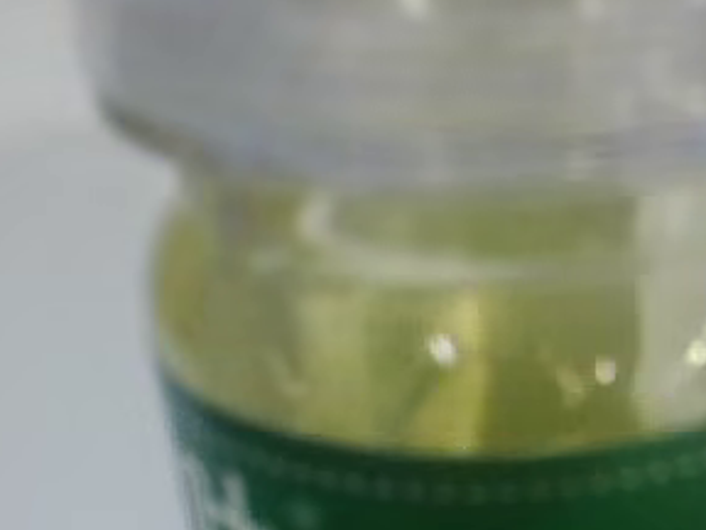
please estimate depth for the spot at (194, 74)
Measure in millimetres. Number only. 325
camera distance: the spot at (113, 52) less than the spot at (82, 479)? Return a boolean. false
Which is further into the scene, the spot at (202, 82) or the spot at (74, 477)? spot at (202, 82)
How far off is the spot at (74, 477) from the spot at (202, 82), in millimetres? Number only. 107
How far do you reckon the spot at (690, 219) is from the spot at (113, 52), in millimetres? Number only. 155
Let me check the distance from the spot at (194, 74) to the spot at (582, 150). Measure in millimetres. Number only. 103
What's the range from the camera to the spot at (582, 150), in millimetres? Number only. 322
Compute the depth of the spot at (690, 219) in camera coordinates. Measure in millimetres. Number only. 313
